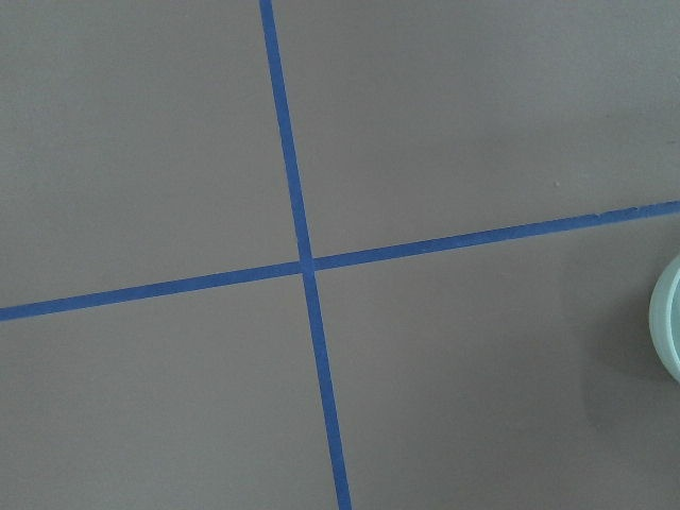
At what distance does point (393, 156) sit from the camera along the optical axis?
395 mm

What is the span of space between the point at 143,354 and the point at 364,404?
0.576ft

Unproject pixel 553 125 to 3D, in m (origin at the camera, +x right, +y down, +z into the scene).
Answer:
(0.171, -0.106, 0.398)

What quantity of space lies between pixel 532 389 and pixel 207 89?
1.147ft

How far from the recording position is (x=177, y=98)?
15.59 inches

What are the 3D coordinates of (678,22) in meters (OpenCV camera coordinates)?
(0.279, -0.194, 0.405)

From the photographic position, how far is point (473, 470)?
1.249 ft

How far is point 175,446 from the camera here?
0.38 meters

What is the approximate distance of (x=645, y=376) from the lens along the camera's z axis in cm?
38.7

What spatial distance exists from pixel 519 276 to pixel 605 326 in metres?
0.08

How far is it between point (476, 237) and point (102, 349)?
0.30 meters

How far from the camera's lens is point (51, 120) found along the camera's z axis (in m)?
0.39

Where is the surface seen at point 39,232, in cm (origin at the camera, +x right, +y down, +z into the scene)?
(-23.7, -2.0, 38.8)

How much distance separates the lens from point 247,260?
1.275 ft

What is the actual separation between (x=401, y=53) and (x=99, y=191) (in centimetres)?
26.5

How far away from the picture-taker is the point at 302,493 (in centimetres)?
37.8

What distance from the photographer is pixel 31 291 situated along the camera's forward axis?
38.5cm

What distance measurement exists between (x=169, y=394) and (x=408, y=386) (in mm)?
185
